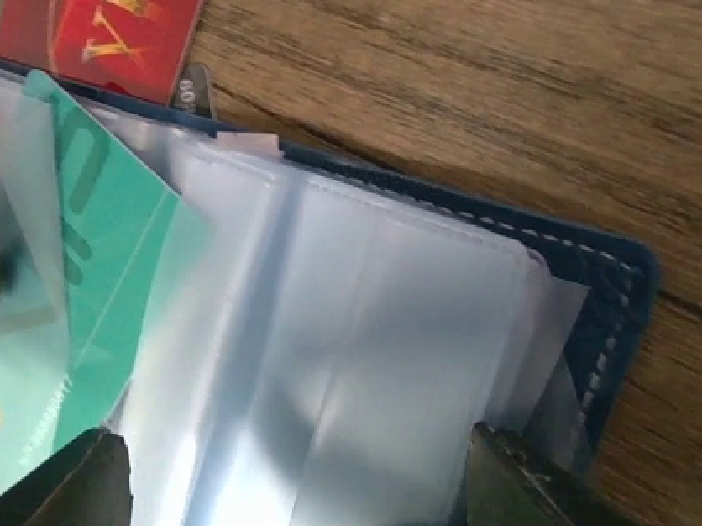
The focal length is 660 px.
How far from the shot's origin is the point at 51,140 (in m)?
0.125

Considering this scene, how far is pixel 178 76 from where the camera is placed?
4.78 inches

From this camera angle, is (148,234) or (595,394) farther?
(148,234)

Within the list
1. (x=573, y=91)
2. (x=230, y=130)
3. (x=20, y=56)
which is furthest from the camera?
(x=20, y=56)

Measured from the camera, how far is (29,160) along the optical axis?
0.420 feet

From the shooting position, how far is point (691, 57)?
8.8 cm

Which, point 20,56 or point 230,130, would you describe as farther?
point 20,56

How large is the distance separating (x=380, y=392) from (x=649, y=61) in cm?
6.0

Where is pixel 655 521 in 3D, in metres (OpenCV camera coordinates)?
(0.042, 0.036, 0.097)

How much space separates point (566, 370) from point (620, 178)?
0.028 meters

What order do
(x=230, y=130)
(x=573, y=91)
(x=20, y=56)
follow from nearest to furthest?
(x=573, y=91) < (x=230, y=130) < (x=20, y=56)

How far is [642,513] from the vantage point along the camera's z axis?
0.320 ft

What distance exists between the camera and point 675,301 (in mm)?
93

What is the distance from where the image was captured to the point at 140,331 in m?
0.120

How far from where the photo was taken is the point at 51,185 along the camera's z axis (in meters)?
0.126

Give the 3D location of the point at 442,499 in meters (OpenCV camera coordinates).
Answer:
(0.013, 0.034, 0.099)

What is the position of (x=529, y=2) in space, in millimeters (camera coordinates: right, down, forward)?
(26, -38, 95)

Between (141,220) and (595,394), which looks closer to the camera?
(595,394)

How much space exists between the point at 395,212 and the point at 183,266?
0.040 metres

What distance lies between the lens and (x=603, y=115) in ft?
0.306

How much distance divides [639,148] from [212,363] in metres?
0.074

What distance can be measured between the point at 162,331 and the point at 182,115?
40mm

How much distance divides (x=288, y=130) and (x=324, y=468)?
0.186ft
